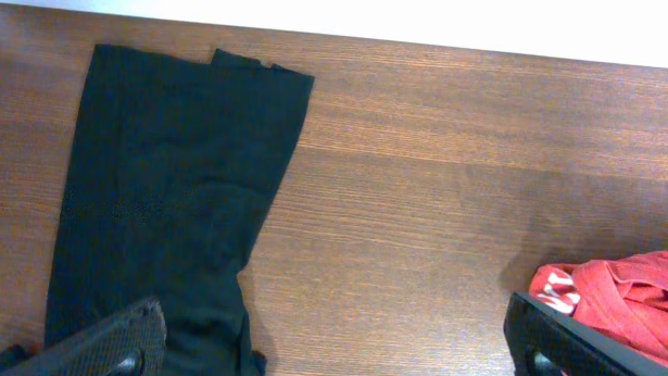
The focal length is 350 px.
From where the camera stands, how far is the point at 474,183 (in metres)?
0.413

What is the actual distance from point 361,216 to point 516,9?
275 millimetres

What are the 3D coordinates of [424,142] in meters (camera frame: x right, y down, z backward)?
(0.107, -0.054, -0.419)

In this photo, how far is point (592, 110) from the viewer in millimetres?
430

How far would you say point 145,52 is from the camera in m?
0.424

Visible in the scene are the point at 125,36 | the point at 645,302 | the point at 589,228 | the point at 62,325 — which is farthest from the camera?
the point at 125,36

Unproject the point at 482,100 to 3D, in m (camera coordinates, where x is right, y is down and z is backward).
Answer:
(0.183, -0.107, -0.429)

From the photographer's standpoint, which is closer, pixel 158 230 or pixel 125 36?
pixel 158 230

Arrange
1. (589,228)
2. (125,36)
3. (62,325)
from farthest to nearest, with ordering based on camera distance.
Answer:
1. (125,36)
2. (589,228)
3. (62,325)

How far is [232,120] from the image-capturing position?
0.413 metres

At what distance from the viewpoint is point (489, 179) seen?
16.28 inches

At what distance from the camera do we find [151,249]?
385 mm

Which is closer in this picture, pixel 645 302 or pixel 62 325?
pixel 645 302

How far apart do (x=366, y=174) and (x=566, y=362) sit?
1.130ft

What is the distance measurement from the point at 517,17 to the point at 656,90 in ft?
0.737

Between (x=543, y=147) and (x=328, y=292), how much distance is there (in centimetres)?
30.9

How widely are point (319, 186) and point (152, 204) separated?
0.188 metres

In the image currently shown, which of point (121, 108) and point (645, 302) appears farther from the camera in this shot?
point (121, 108)

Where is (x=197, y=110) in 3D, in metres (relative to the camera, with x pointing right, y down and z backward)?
(-0.160, -0.091, -0.414)

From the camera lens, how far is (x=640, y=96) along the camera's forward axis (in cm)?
43.4

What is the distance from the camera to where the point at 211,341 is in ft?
1.195

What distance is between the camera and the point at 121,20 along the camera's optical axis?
0.439 metres

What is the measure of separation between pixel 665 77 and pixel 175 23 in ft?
2.039
